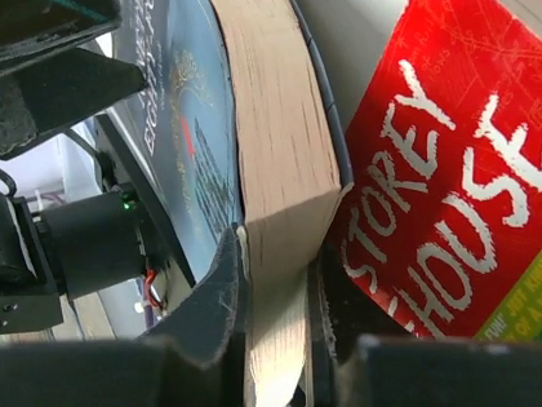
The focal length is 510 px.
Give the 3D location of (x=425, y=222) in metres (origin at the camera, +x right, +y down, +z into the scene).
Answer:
(0.034, 0.004, 0.110)

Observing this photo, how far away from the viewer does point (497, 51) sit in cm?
8.0

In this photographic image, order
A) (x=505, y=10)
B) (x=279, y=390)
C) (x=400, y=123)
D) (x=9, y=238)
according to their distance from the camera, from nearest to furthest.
(x=505, y=10) < (x=400, y=123) < (x=279, y=390) < (x=9, y=238)

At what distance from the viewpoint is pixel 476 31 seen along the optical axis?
8.2cm

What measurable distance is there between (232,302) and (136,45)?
17.7cm

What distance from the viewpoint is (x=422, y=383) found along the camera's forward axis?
0.033m

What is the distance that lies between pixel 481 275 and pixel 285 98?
56mm

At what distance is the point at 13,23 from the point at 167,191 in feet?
0.372

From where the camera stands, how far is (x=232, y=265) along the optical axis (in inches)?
4.31

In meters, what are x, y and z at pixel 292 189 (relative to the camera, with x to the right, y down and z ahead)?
(0.005, -0.003, 0.106)

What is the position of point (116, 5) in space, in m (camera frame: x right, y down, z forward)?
(-0.048, -0.062, 0.155)

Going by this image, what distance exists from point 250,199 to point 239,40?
40 millimetres

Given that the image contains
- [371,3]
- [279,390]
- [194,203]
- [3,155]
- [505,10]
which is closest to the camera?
[505,10]

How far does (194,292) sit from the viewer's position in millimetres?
97

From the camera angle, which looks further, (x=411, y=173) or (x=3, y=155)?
(x=3, y=155)

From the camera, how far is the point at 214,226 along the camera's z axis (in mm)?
178

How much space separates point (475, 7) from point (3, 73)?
13.4 centimetres

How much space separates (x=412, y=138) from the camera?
0.342 ft

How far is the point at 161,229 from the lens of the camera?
1.065 feet

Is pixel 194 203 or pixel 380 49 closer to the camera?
pixel 380 49

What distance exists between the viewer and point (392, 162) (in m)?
0.112

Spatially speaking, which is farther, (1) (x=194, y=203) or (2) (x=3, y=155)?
(2) (x=3, y=155)

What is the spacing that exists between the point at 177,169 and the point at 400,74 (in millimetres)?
131
